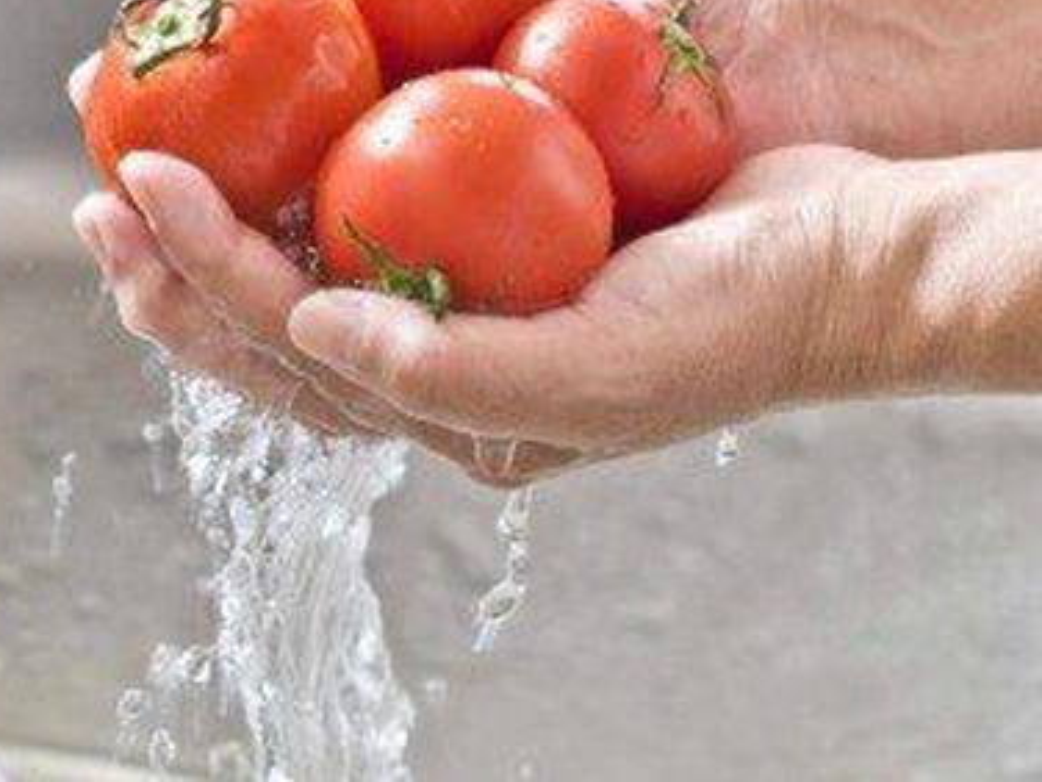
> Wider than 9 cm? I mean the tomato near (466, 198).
No
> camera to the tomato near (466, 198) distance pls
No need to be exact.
Roughly 117 cm
